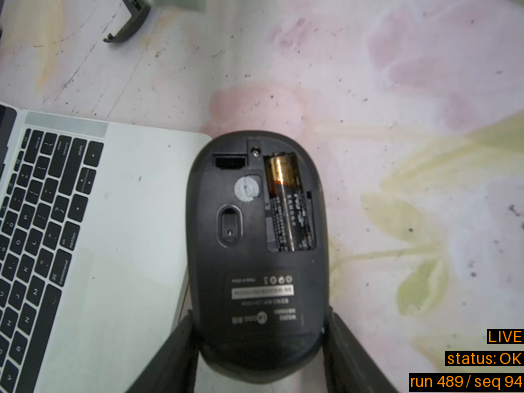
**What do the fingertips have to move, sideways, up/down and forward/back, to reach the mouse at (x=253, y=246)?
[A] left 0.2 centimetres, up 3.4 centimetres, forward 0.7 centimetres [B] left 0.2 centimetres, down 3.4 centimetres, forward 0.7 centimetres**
[A] left 0.2 centimetres, up 3.4 centimetres, forward 0.7 centimetres

